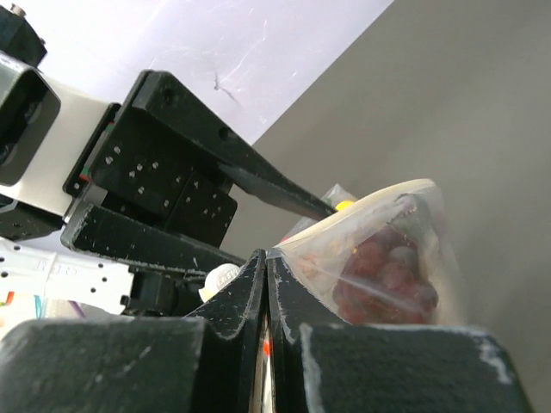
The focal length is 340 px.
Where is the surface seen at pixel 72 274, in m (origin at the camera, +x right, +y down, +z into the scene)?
(-0.270, 0.086, 0.446)

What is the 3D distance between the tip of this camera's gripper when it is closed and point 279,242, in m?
0.42

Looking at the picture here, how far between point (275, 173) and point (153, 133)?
2.52 inches

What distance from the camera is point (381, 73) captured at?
59.9 centimetres

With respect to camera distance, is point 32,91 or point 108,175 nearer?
point 32,91

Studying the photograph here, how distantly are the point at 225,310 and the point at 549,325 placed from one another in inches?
14.77

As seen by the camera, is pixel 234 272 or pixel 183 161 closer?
pixel 234 272

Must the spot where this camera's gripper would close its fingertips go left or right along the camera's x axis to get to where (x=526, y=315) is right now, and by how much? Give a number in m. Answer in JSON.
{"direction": "right", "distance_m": 0.255}

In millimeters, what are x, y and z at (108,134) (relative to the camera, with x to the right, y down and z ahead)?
(-76, -34, 153)

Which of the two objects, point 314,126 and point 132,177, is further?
point 314,126

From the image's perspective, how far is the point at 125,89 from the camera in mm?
633

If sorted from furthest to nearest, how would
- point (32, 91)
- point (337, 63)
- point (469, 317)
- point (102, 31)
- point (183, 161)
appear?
point (337, 63), point (102, 31), point (469, 317), point (183, 161), point (32, 91)

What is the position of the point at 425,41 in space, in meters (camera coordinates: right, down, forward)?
(0.257, -0.287, 0.571)

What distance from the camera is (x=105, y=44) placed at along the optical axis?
0.58 m

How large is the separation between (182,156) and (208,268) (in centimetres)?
6.2

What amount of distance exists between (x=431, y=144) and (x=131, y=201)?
43.6cm

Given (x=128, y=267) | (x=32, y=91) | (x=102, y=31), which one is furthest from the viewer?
(x=102, y=31)

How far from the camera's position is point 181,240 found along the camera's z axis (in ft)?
0.54

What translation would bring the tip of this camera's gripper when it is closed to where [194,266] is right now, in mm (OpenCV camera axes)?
(-36, 8, 16)

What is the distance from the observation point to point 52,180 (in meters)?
0.15

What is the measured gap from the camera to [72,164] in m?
0.16

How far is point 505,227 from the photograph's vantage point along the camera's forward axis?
37.8 cm

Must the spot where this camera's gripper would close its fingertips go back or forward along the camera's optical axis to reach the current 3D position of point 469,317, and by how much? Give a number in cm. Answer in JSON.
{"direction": "forward", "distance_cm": 21.2}

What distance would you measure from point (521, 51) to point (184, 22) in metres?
0.54

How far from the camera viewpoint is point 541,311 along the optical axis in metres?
0.33

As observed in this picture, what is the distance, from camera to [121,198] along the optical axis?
165 mm

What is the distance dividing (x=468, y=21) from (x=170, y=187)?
0.59 meters
